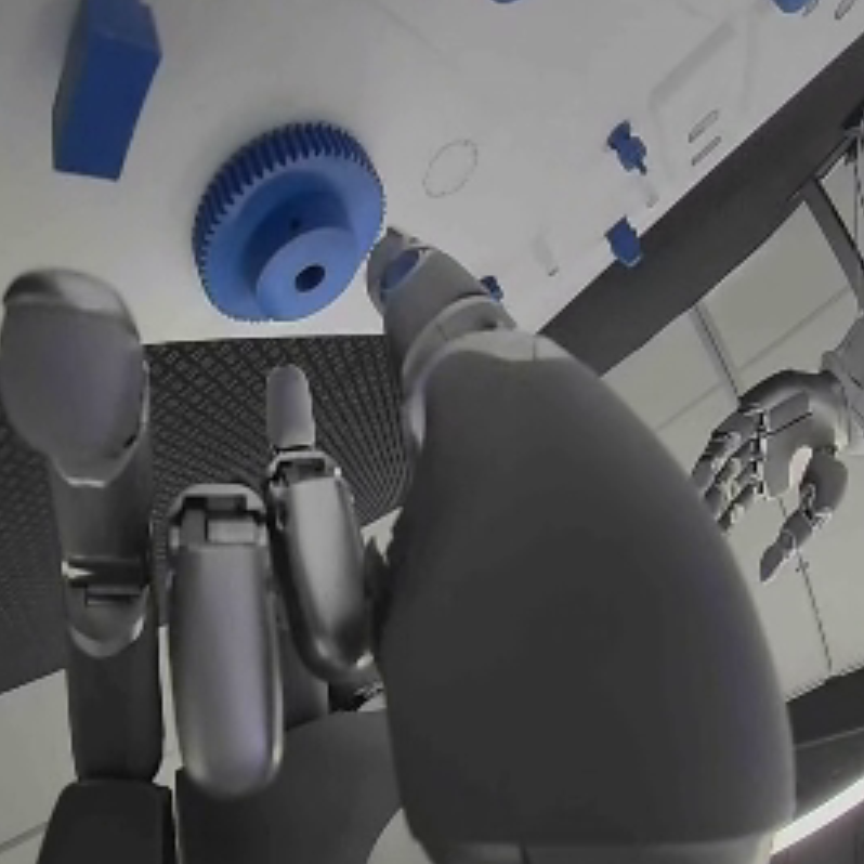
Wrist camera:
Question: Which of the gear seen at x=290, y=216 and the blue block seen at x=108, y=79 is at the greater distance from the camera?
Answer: gear

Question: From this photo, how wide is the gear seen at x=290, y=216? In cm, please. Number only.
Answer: 5.9

